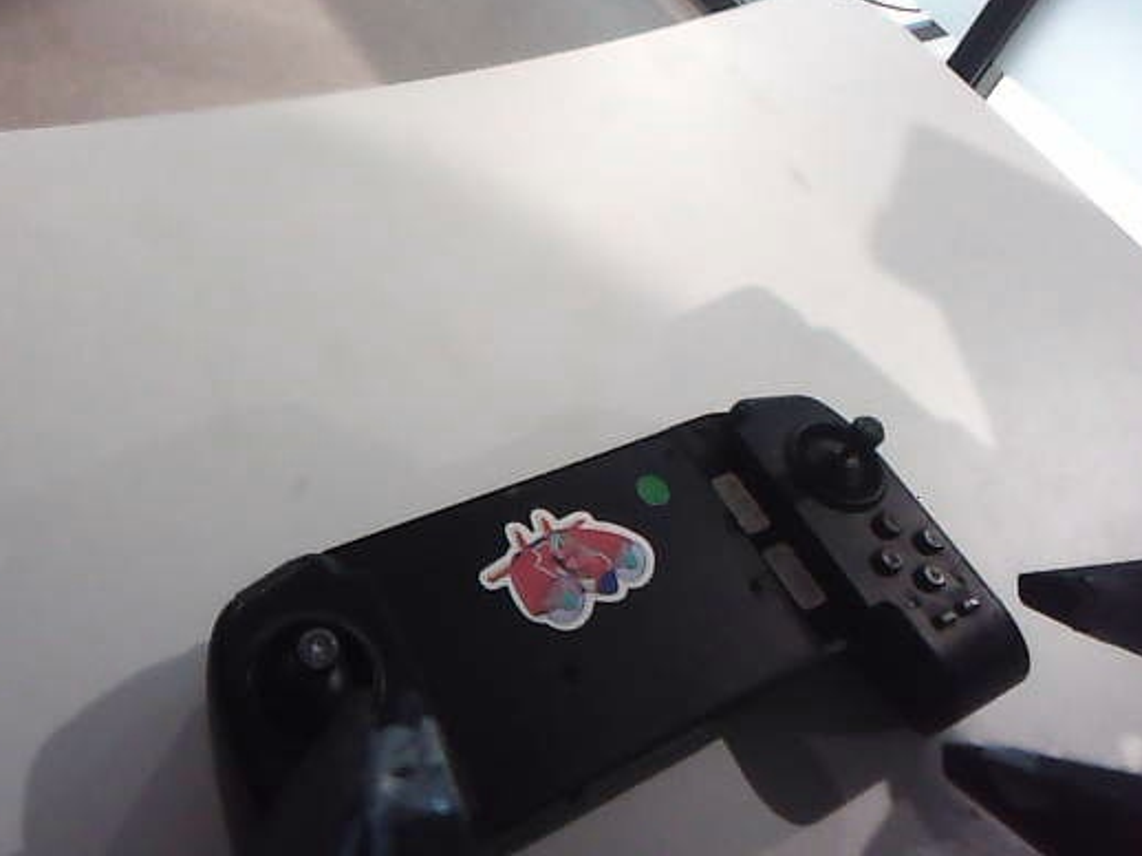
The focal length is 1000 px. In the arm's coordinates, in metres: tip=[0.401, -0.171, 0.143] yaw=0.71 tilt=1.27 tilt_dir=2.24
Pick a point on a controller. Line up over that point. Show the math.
Controller: pixel (446, 680)
Going straight down, the gripper lands: below the image
Offset right in the image ≈ 0.023 m
Offset up in the image ≈ 0.068 m
Image right, in the arm's axes = (cos(yaw), sin(yaw)) = (cos(0.71), sin(0.71)) = (0.758, 0.652)
Image up, in the arm's axes = (-sin(yaw), cos(yaw)) = (-0.652, 0.758)
Move = offset right × image right + offset up × image up = 0.023 × (0.758, 0.652) + 0.068 × (-0.652, 0.758) = (-0.027, 0.067) m
Target = tip + move = (0.401, -0.171) + (-0.027, 0.067) = (0.374, -0.104) m
Length of the move = √((-0.027)² + 0.067²) = 0.072 m
Lined up before the move (within 0.02 m)? 0.072 ≥ 0.02, so no
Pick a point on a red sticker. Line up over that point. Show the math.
Red sticker: pixel (569, 563)
Going straight down, the gripper lands: below the image
Offset right in the image ≈ 0.057 m
Offset up in the image ≈ 0.106 m
Image right, in the arm's axes = (cos(yaw), sin(yaw)) = (cos(0.71), sin(0.71)) = (0.758, 0.652)
Image up, in the arm's axes = (-sin(yaw), cos(yaw)) = (-0.652, 0.758)
Move = offset right × image right + offset up × image up = 0.057 × (0.758, 0.652) + 0.106 × (-0.652, 0.758) = (-0.026, 0.118) m
Target = tip + move = (0.401, -0.171) + (-0.026, 0.118) = (0.375, -0.053) m
Length of the move = √((-0.026)² + 0.118²) = 0.121 m
Lined up before the move (within 0.02 m)? 0.121 ≥ 0.02, so no
